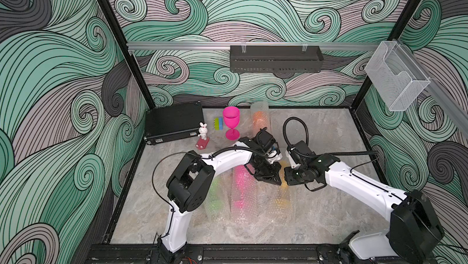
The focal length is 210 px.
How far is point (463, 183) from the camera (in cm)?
66.0
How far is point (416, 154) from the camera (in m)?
0.840
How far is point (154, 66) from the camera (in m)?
1.078
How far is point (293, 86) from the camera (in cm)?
118.0
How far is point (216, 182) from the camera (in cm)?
86.1
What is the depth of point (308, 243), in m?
0.785
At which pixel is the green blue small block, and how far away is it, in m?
(217, 122), 1.164 m
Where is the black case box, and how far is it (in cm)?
(185, 120), 116.0 cm
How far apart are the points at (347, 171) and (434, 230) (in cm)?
19.5
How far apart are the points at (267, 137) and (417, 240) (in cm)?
46.5
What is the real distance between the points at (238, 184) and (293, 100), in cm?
62.9
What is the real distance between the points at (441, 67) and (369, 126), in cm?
45.7
